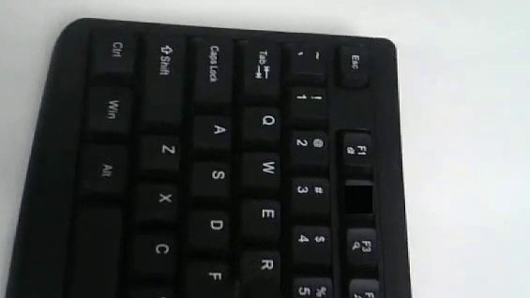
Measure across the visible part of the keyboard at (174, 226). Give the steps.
True size ≈ 14.4 cm
Opposite edges: (17, 236), (403, 212)
Size in pixels = √((403 − 17)² + (236 − 212)²) = 387 px
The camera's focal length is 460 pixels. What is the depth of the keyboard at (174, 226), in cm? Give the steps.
Distance from the camera = focal length × true size ÷ size in pixels = 460 × 14.4 ÷ 387 = 17.1 cm
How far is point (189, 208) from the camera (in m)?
0.17
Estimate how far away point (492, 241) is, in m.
0.20
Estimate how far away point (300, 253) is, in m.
0.17
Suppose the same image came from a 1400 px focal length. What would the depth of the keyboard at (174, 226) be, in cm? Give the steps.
Distance from the camera = focal length × true size ÷ size in pixels = 1400 × 14.4 ÷ 387 = 52.1 cm
